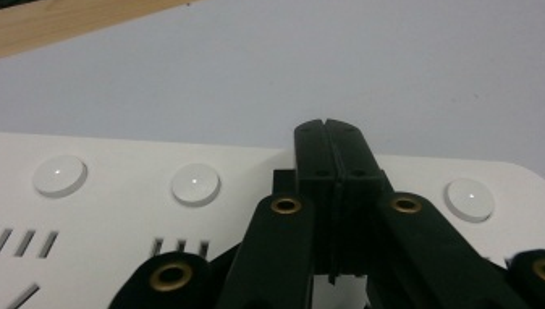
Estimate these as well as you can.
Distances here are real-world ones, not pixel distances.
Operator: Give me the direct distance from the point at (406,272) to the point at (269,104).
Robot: About 5.3 inches.
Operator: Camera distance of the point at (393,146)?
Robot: About 6.4 inches.
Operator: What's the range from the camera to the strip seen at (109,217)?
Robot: About 4.1 inches.
